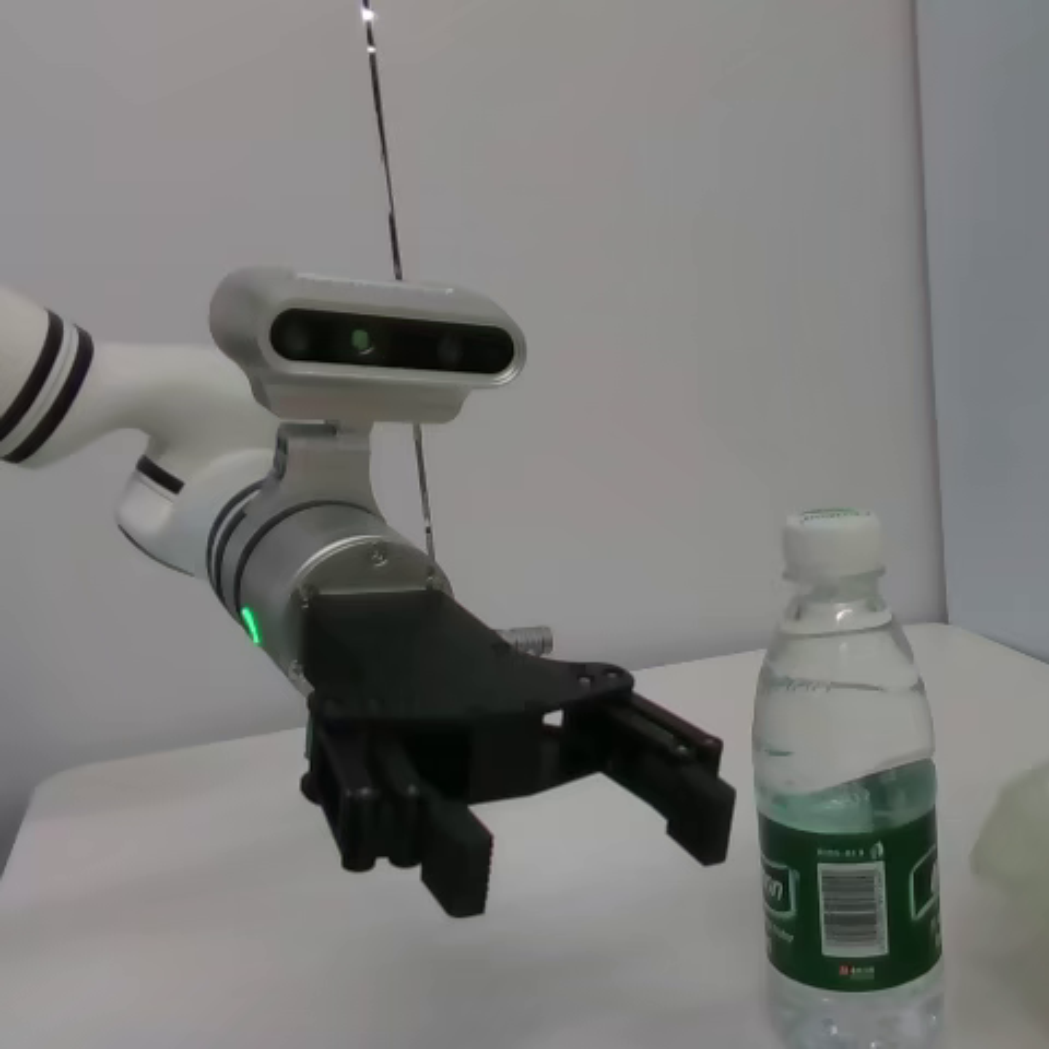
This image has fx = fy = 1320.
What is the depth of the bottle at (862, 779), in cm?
42.8
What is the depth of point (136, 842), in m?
0.660
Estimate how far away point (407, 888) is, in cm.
58.8
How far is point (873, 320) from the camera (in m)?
0.921
